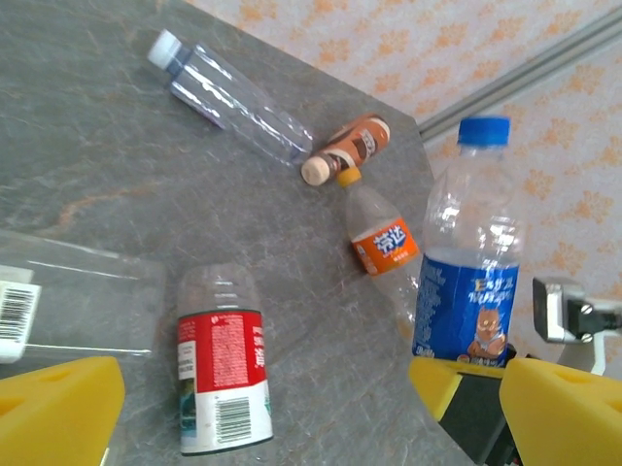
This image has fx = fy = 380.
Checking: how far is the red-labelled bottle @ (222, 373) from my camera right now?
25.8 centimeters

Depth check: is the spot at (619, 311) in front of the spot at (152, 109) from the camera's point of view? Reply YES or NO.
YES

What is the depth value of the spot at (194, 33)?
43.0 centimeters

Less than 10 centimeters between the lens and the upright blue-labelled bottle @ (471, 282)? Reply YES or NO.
NO

